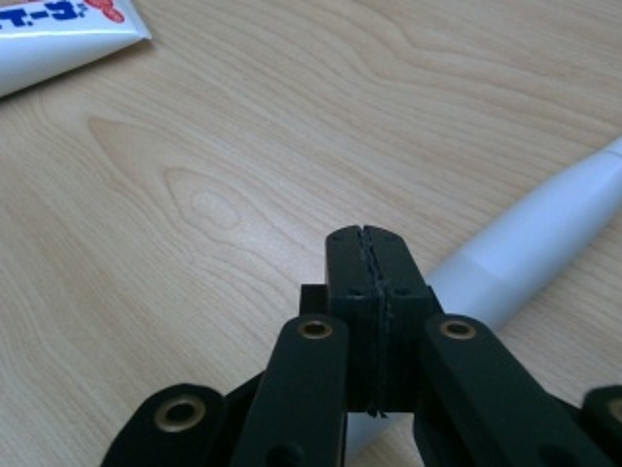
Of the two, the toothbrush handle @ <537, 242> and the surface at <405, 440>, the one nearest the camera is the surface at <405, 440>.
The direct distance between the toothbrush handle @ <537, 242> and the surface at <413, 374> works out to 80 mm.
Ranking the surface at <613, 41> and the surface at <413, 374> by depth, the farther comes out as the surface at <613, 41>.
